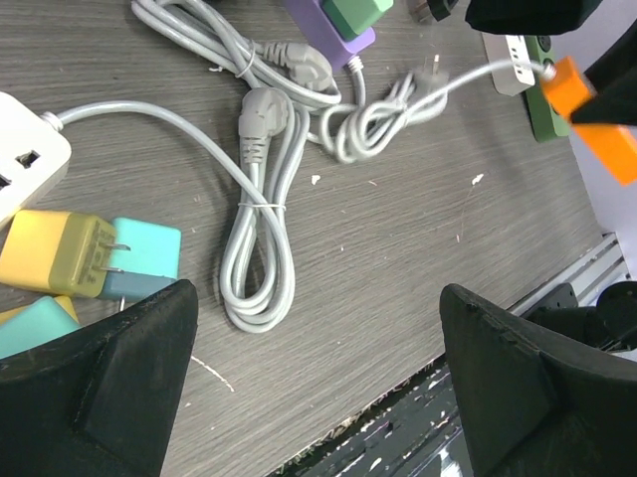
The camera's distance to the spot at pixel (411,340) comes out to 39.0 cm.
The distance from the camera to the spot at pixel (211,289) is 29.5 cm.
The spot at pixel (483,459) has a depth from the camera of 10.7 cm.
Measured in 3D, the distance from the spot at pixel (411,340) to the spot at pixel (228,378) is 17.7 cm.
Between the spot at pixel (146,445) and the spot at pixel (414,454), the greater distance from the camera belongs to the spot at pixel (414,454).
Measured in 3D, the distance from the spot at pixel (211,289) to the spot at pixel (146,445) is 19.1 cm.
